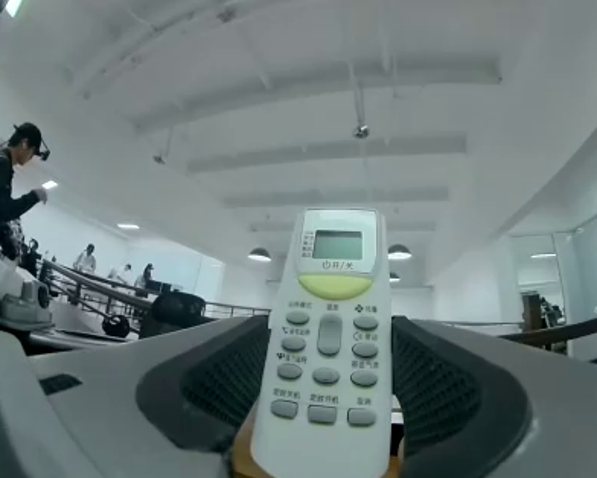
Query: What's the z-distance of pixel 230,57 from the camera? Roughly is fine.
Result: Around 2.3 metres.
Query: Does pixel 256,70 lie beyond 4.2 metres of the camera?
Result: no
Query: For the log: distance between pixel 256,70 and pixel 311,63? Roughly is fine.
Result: The distance is about 0.7 metres.
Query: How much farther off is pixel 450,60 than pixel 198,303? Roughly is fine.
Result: Depth difference is 0.7 metres.
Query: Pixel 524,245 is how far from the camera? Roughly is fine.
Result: Estimated at 3.0 metres.
